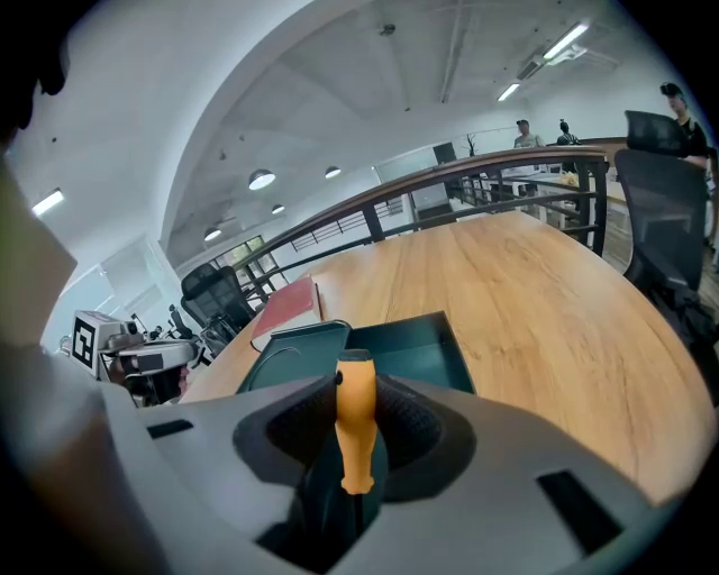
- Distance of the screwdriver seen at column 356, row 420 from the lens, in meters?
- 0.094 m
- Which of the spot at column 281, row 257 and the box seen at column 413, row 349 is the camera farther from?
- The spot at column 281, row 257
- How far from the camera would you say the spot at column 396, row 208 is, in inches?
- 175.4 in
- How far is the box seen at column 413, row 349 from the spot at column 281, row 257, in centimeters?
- 699.4 cm
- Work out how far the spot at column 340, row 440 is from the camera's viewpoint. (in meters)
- 0.096 m
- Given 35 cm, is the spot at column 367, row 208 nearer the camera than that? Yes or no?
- No
